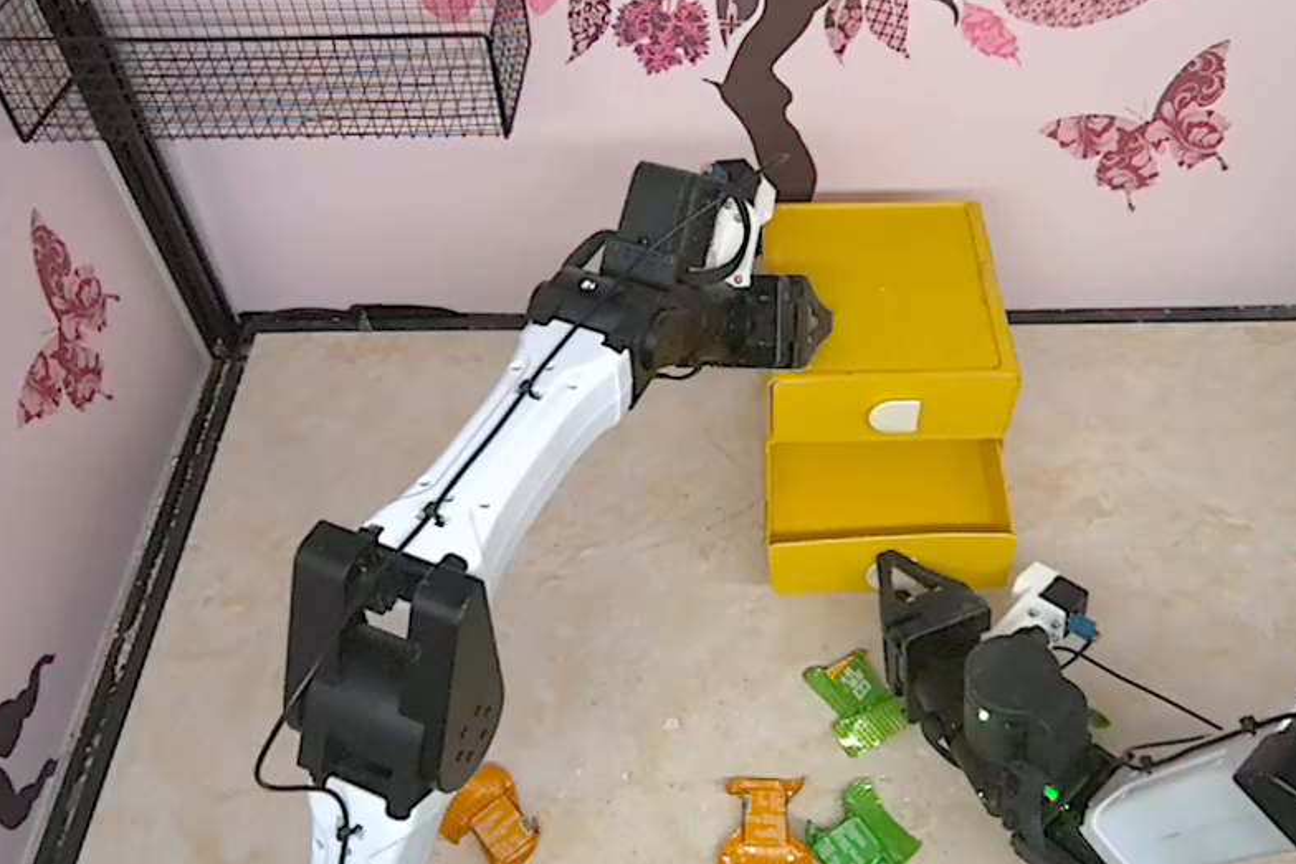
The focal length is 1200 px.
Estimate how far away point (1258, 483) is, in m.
1.109
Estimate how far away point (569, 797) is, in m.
0.917
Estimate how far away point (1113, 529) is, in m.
1.074
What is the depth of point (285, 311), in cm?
126.0
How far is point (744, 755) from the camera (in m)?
0.939
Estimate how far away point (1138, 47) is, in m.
1.054
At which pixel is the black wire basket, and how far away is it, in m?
(83, 43), 0.997 m
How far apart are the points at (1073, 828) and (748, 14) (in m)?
0.711
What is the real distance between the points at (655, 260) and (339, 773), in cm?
34.7
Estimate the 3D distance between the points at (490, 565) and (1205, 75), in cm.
82.6
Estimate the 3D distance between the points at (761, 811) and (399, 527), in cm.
43.2
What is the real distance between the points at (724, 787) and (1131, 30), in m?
0.719
